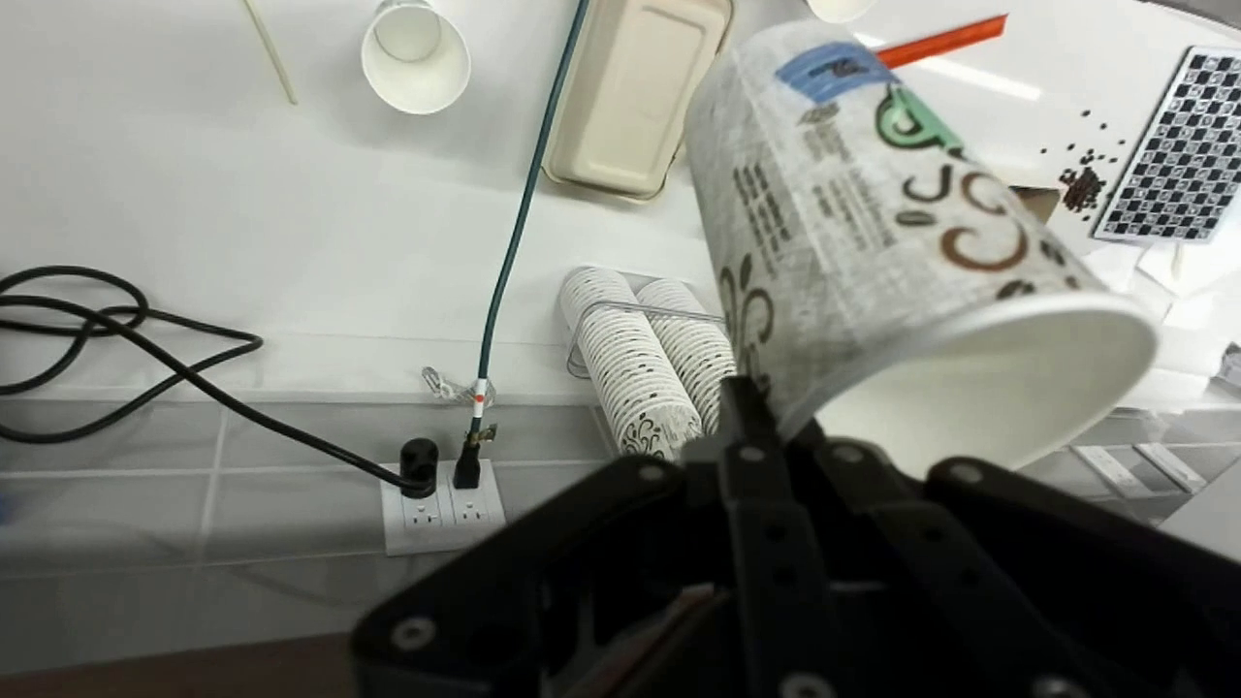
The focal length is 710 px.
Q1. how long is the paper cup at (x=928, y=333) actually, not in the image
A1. 14 centimeters

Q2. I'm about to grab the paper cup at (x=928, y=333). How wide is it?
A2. 7 centimeters

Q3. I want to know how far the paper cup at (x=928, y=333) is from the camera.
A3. 13 centimeters

